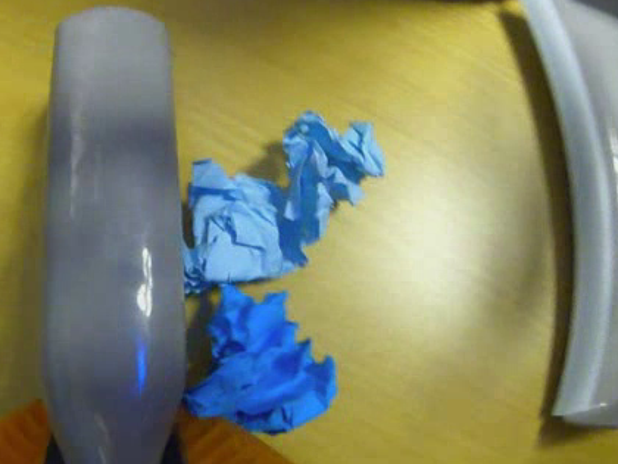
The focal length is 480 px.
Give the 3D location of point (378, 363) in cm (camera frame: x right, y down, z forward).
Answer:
(2.7, 5.1, 15.9)

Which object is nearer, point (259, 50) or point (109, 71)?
point (109, 71)

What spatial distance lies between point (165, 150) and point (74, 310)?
0.052 m

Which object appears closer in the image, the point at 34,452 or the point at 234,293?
the point at 34,452

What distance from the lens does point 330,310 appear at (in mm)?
160

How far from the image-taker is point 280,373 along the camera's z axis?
13.5 centimetres

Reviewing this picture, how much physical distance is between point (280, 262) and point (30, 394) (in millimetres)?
98

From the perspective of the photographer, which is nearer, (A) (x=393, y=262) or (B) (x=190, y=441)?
(B) (x=190, y=441)

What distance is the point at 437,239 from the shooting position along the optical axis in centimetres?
17.4

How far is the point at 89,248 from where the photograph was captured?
10.0cm

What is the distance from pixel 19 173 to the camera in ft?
0.475

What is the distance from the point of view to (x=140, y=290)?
103 millimetres

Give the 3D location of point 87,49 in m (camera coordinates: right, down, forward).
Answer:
(-0.059, -0.059, 0.112)

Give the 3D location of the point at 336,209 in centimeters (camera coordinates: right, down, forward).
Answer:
(1.0, -0.9, 16.9)

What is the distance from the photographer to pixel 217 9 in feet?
0.582

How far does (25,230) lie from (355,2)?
178 mm

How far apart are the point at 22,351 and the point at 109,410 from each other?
64mm

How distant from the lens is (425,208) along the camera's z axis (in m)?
0.176

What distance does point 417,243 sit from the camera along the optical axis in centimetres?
17.2

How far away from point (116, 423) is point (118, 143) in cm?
7.8

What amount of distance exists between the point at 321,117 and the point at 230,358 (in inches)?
4.09
